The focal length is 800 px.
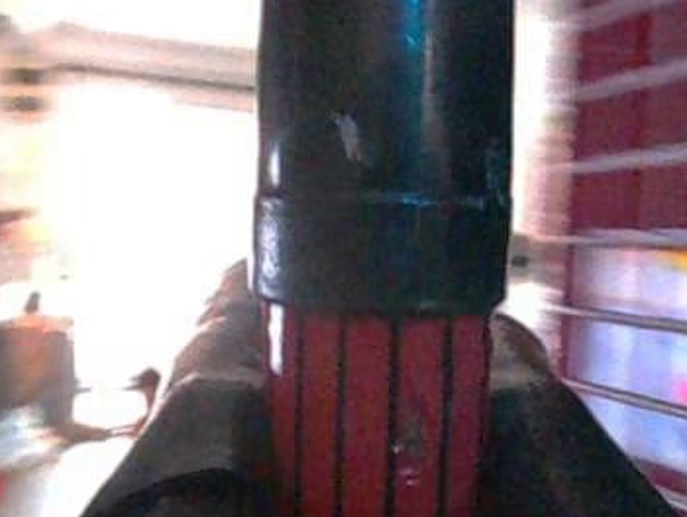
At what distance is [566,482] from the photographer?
6.1 centimetres

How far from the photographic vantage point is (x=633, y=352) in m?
0.51

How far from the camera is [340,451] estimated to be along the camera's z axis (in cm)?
6.4

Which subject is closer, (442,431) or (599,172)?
(442,431)

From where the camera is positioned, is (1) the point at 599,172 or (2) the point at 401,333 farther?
(1) the point at 599,172

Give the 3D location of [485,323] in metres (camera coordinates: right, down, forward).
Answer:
(0.012, 0.005, 0.066)

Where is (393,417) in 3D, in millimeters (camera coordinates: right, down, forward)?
(4, 13, 63)

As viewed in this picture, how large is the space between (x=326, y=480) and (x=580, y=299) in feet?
1.69

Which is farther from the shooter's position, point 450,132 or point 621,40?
point 621,40

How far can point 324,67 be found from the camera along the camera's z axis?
63mm

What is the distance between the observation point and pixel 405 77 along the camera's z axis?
6.2 centimetres

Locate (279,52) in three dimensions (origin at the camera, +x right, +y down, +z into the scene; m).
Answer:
(-0.005, -0.017, 0.066)

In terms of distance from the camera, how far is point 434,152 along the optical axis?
6.2 cm

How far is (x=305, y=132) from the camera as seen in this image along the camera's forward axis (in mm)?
64

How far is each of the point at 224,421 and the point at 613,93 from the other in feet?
1.73

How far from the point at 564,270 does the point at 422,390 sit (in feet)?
1.73

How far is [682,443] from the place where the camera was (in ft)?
1.57

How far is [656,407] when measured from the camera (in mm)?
495

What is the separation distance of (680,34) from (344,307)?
1.639ft
